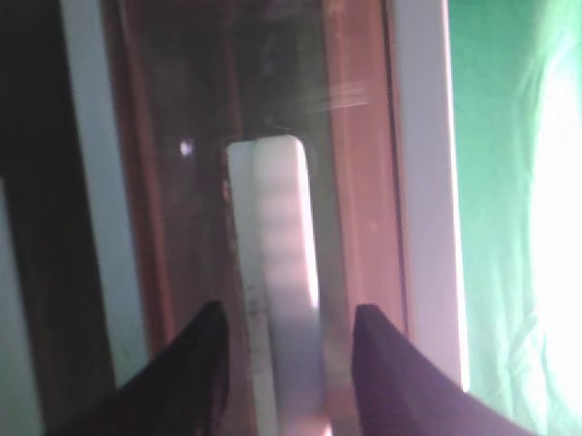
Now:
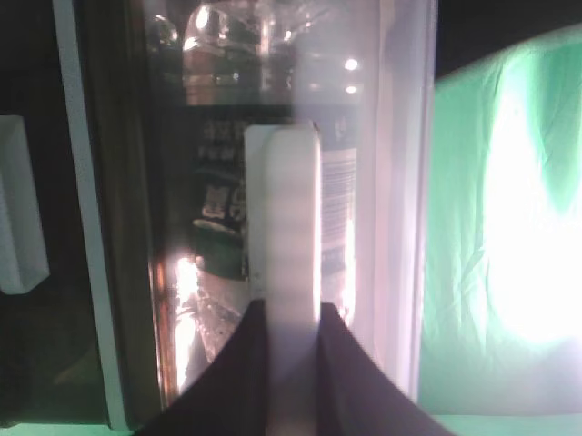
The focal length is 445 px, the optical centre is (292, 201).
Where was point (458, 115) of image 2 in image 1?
[487, 137]
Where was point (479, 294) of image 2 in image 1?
[535, 375]
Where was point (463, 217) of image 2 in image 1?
[505, 273]
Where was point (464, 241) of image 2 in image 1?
[508, 305]
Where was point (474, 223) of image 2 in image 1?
[520, 281]
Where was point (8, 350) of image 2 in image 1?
out of view
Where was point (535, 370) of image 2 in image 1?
out of view
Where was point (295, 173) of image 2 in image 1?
moved
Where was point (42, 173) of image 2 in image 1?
out of view
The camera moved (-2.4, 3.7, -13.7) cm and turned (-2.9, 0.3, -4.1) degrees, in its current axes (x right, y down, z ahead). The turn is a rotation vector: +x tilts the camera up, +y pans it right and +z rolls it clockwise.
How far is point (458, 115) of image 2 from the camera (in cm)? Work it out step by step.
Same point in image 1: (487, 137)
Lens distortion: small
With the camera's turn undone = (487, 137) rotated by (2.9, -0.3, 4.1) degrees = (491, 128)
Parallax in x = 491 - 458 = 33 px
Pixels from centre = 491 - 292 = 199 px
Depth = (focal length * move right - pixels from centre * move ahead) / parallax = (445 * (-2.4) - 199 * (-13.7)) / 33 = (-1068 - (-2726.3)) / 33 = 1658.3 / 33 = 50.3 cm
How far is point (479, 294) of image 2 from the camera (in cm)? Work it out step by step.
Same point in image 1: (535, 375)
Lens distortion: small
With the camera's turn undone = (535, 375) rotated by (2.9, -0.3, 4.1) degrees = (515, 365)
Parallax in y = 365 - 294 = 71 px
Pixels from centre = 365 - 201 = 164 px
Depth = (focal length * move down - pixels from centre * move ahead) / parallax = (445 * 3.7 - 164 * (-13.7)) / 71 = (1646.5 - (-2246.8)) / 71 = 3893.3 / 71 = 54.8 cm
